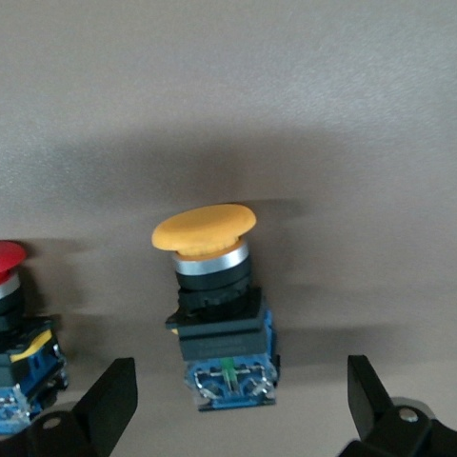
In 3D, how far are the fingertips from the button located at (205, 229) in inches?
approximately 2.6 inches
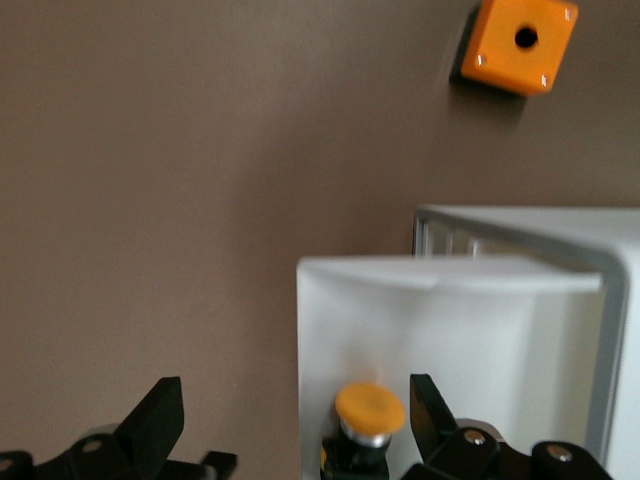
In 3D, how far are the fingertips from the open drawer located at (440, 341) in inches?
approximately 3.9 inches
